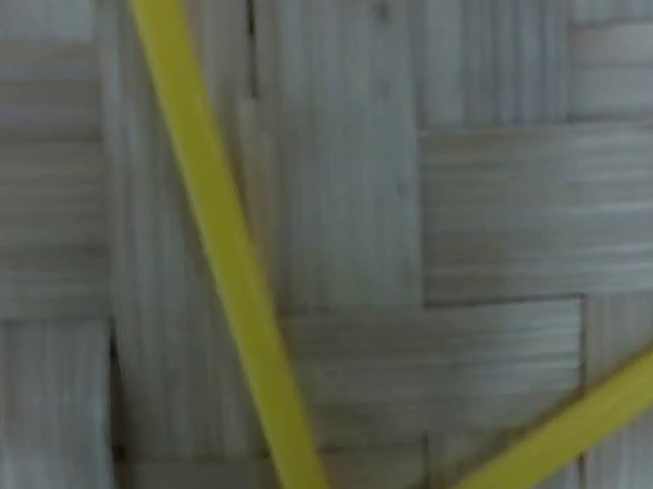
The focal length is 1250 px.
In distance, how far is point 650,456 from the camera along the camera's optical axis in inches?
4.31

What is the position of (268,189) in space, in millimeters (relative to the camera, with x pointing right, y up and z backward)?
(-5, 5, -106)

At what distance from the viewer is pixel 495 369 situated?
107 millimetres

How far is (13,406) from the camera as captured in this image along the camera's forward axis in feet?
0.360

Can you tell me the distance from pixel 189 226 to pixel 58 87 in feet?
0.051

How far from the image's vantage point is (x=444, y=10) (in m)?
0.103

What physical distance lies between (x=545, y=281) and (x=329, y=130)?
22 mm

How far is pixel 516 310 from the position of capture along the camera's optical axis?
0.349ft

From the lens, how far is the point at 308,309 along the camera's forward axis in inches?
4.21

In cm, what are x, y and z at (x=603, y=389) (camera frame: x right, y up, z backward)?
(2.4, -1.3, -10.7)

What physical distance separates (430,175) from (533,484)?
2.9 cm

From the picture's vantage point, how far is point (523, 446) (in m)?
0.108

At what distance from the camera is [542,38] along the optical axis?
10.4 centimetres

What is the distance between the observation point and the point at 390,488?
0.110 metres

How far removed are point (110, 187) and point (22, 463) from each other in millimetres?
26

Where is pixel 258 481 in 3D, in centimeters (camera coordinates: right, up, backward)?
(-0.6, -2.1, -11.1)
